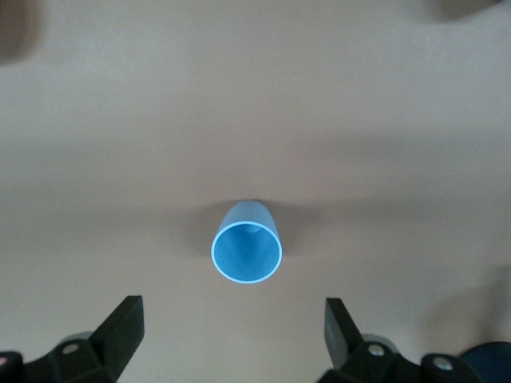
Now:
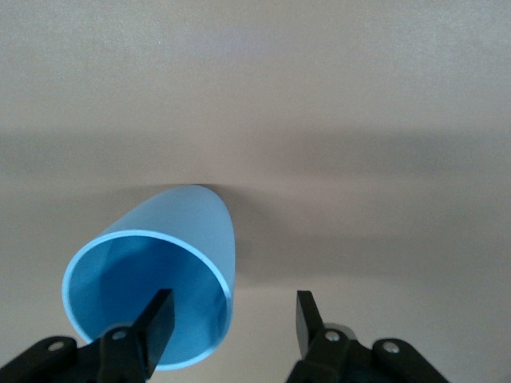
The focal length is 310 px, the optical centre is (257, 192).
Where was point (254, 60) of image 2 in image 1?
[283, 137]
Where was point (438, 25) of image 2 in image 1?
[373, 120]
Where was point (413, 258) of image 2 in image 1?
[370, 237]
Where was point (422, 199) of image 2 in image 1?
[373, 204]
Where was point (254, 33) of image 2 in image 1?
[283, 125]
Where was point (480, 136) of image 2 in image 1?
[400, 171]
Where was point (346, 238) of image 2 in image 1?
[332, 227]
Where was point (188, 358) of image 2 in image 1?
[262, 277]
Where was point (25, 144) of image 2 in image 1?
[162, 180]
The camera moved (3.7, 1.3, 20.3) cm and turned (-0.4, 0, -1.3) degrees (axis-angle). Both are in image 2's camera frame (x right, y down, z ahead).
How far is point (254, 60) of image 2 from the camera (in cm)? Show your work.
Same point in image 1: (283, 137)
Lens distortion: small
Without the rotation = (283, 137) rotated by (0.4, 0, 1.3) degrees = (284, 135)
Disparity in y = 135 - 60 = 75 px
Pixels from centre = 135 - 192 = -57 px
Depth = (focal length * move down - pixels from centre * move ahead) / disparity = (310 * 1.3 - (-57) * 20.3) / 75 = (403 - (-1157.1)) / 75 = 1560.1 / 75 = 20.8 cm
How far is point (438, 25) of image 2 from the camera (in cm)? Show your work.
Same point in image 1: (373, 120)
Lens distortion: small
Without the rotation = (373, 120) rotated by (0.4, 0, 1.3) degrees = (375, 120)
Disparity in y = 120 - 25 = 95 px
Pixels from centre = 120 - 192 = -72 px
Depth = (focal length * move down - pixels from centre * move ahead) / disparity = (310 * 1.3 - (-72) * 20.3) / 95 = (403 - (-1461.6)) / 95 = 1864.6 / 95 = 19.6 cm
